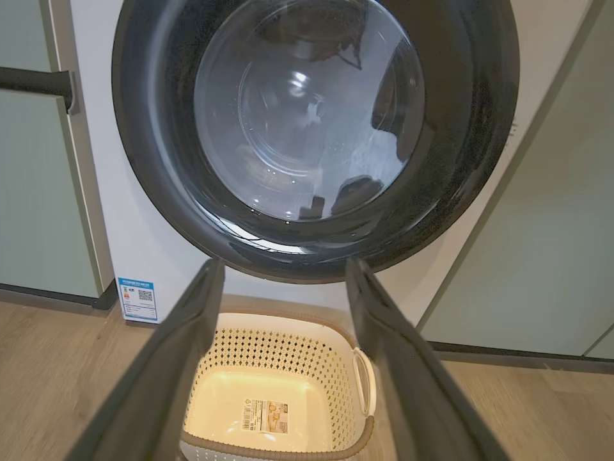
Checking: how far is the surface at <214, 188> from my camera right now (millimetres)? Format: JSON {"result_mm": 451}
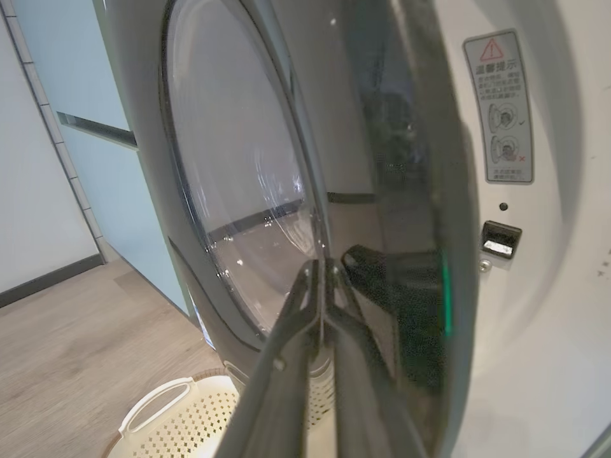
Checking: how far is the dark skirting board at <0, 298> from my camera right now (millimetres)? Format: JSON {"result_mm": 902}
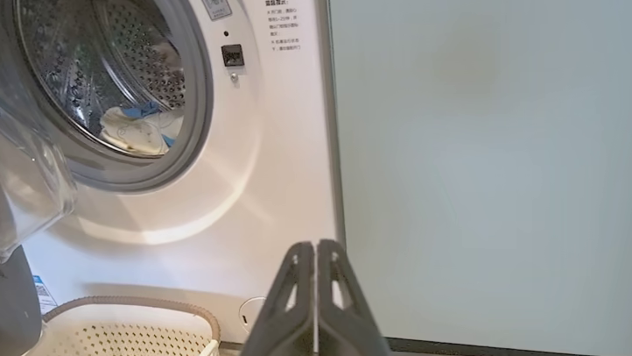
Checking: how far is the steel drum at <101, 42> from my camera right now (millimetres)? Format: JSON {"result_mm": 649}
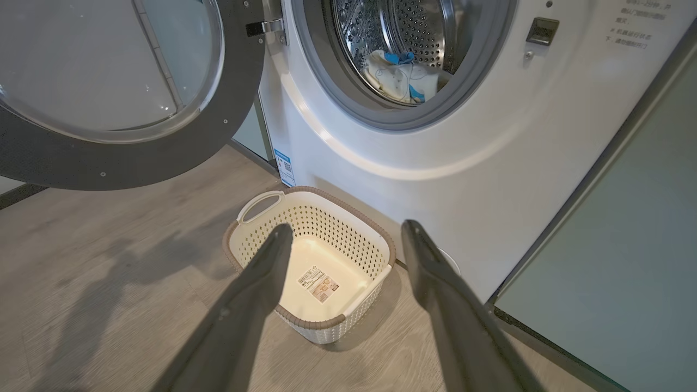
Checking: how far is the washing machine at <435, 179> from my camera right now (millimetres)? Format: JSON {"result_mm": 384}
